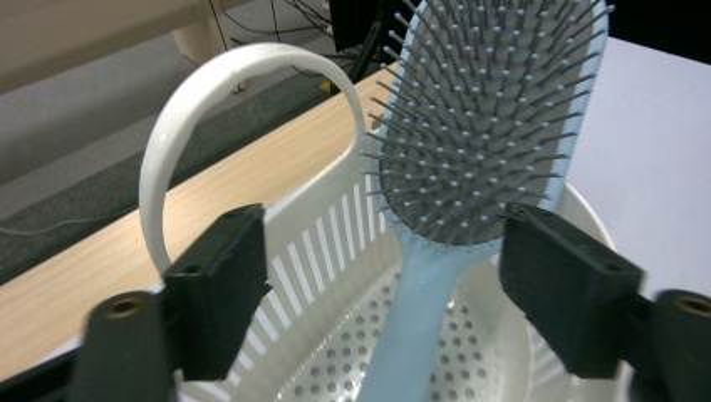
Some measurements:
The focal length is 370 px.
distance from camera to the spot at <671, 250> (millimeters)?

231 mm

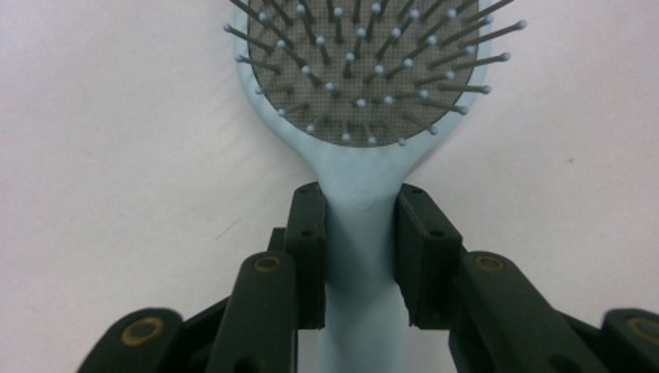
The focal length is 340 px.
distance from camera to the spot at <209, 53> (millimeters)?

112 mm

